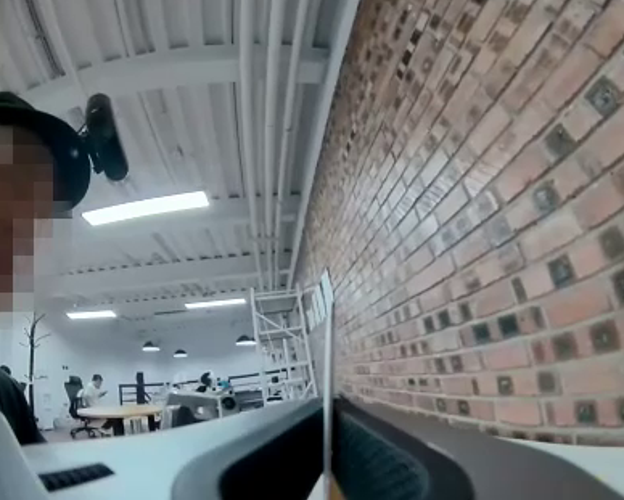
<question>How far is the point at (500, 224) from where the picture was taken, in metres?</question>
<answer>0.400</answer>
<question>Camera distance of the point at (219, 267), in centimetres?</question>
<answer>411.7</answer>
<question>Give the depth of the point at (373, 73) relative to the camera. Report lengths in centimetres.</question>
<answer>83.6</answer>
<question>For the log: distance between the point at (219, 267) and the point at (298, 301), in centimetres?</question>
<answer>184.4</answer>
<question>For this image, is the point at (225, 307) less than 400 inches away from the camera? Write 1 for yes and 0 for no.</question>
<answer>1</answer>
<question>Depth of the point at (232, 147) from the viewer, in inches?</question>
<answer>88.5</answer>
